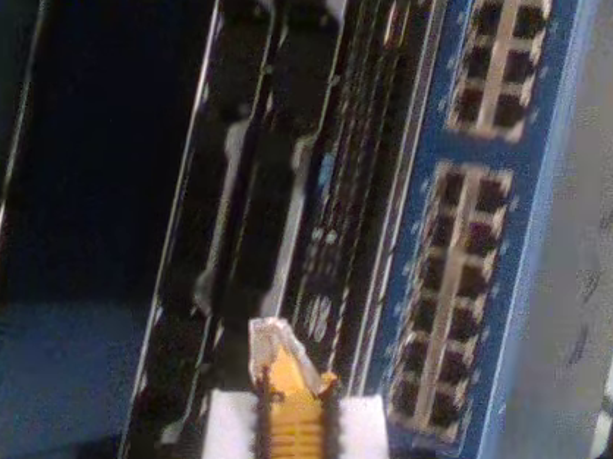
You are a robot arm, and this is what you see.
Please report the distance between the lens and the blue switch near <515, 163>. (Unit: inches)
Depth: 11.1 in.

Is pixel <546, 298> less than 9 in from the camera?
no

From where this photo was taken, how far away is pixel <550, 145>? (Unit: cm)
Depth: 28.0 cm.

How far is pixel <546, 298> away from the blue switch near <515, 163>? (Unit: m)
That's roughly 0.059 m.

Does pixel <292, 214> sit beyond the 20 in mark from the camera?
no

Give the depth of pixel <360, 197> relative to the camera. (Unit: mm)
Roughly 296 mm.

